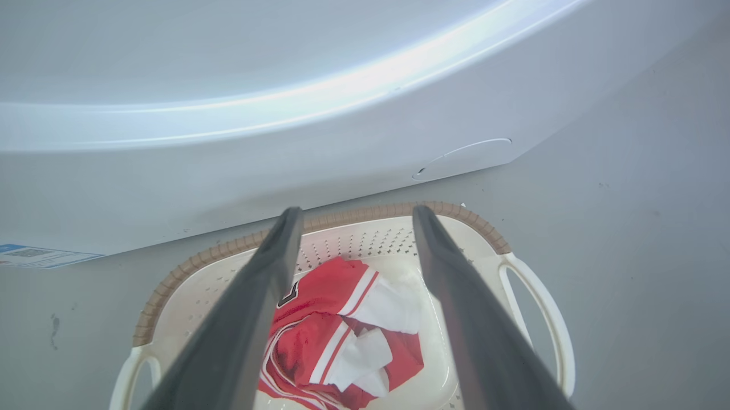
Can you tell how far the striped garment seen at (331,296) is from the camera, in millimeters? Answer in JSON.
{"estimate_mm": 293}
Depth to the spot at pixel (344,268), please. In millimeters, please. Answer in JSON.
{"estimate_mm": 323}
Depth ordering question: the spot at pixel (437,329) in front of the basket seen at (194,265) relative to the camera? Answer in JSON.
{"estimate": false}
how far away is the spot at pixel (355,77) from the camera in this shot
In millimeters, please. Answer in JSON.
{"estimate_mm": 165}
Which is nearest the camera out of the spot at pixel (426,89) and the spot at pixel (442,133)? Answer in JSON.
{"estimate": "spot at pixel (426,89)"}
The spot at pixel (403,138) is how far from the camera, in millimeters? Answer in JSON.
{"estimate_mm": 225}
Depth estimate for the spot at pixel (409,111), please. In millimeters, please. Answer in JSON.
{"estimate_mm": 187}
